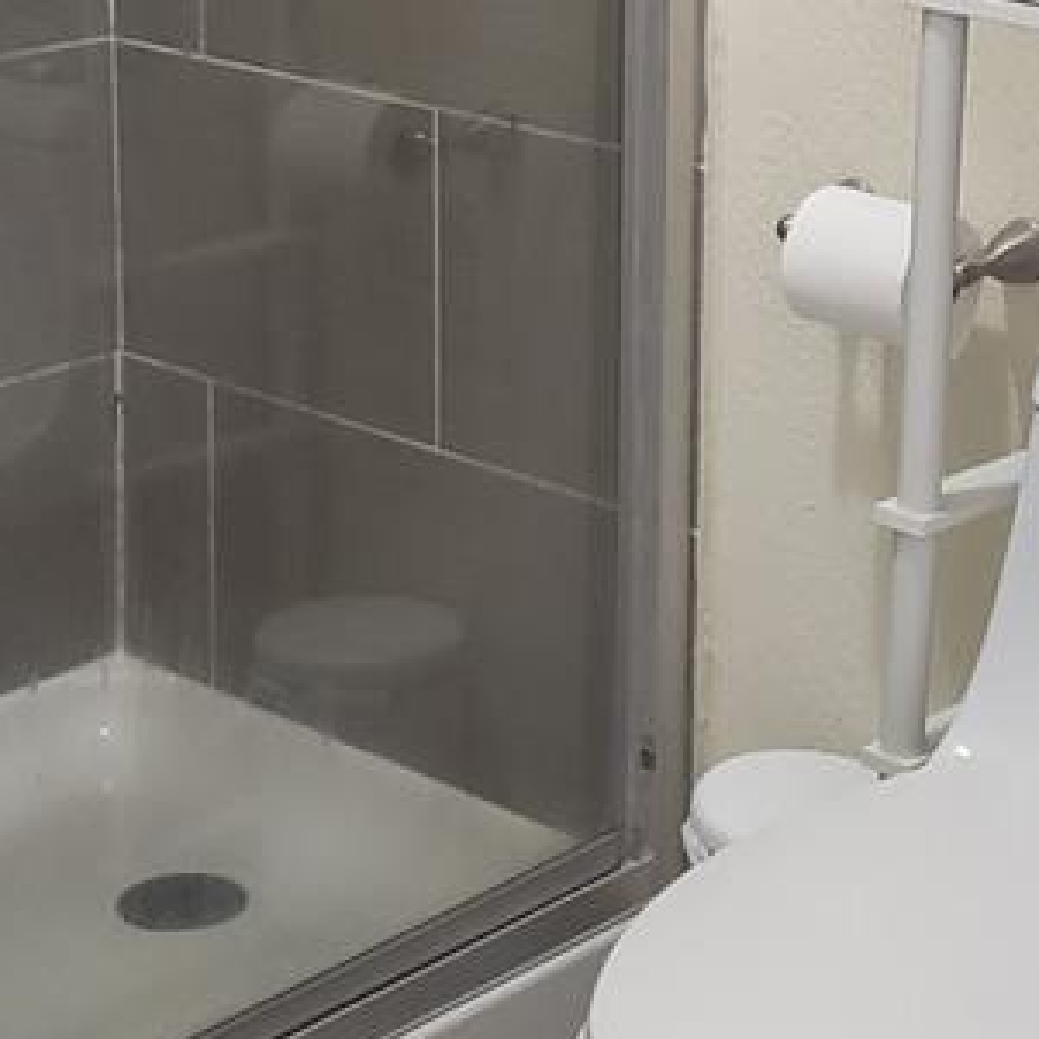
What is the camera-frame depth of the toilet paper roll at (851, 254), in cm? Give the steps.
Edges: (842, 183), (842, 337)
True span parallel to the image plane ≈ 10.9 cm
Apparent span = 337 − 183 = 154 px
Focal length ≈ 3110 px
Distance = focal length × true span ÷ apparent span = 3110 × 10.9 ÷ 154 = 220.1 cm
